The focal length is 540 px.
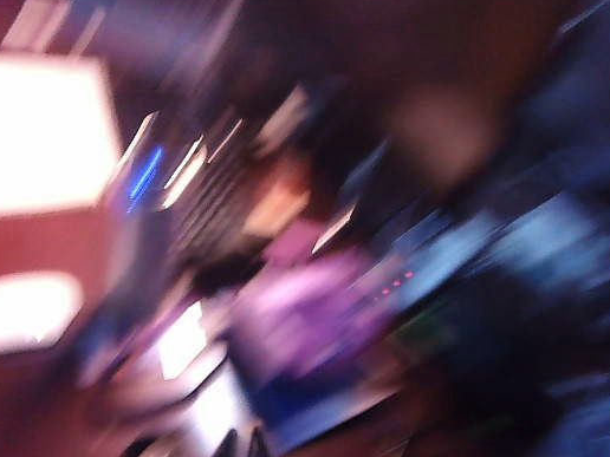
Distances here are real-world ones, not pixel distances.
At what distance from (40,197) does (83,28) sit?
23.45 inches

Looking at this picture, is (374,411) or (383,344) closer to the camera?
(374,411)

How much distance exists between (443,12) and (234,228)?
1.451ft

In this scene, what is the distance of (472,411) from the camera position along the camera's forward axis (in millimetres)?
619

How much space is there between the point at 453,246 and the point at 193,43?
0.669 metres

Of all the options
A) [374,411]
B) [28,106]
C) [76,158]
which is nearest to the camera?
[374,411]

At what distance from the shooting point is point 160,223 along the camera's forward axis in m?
0.520

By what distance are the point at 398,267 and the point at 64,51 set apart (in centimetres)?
78.0

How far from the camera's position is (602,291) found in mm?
861

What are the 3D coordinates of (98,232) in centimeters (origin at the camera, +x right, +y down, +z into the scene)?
(-27.5, 0.5, 71.4)

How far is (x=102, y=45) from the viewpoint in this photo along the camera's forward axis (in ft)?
3.666

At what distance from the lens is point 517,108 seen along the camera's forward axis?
2.596ft

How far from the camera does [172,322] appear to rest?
24.48 inches

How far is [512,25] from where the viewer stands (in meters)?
0.769

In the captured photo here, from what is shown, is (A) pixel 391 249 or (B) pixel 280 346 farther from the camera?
(A) pixel 391 249

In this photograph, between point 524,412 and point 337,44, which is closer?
point 524,412

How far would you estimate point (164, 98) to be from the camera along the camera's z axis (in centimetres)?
99.6

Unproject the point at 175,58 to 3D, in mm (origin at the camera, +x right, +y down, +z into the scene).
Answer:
(-266, -349, 1102)

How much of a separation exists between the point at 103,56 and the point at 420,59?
2.082 ft

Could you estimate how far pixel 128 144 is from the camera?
2.816 ft

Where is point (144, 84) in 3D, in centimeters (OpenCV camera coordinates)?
(-30.5, -27.4, 102.0)

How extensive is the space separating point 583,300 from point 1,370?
786mm

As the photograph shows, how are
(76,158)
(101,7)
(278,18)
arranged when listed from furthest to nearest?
(101,7) > (278,18) > (76,158)
